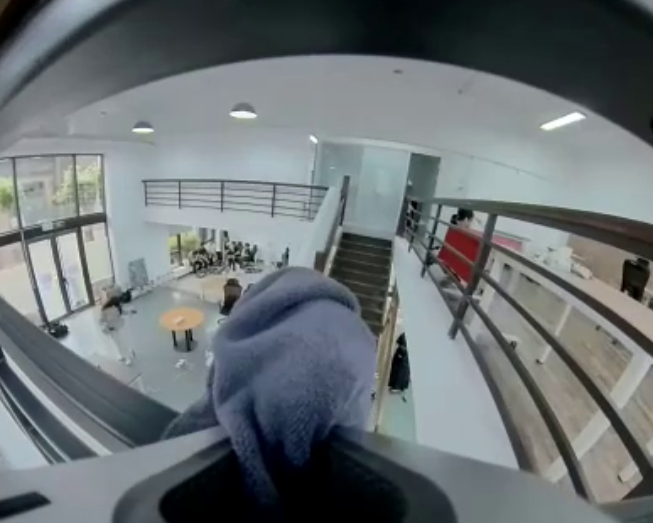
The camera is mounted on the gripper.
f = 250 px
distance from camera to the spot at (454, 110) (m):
4.98
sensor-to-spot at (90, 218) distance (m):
5.52
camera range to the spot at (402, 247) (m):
4.86
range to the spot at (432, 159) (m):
7.11
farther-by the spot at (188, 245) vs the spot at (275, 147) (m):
3.80
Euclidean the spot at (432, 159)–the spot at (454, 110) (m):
2.17
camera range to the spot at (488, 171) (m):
5.20
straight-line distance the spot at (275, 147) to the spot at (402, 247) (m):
4.02
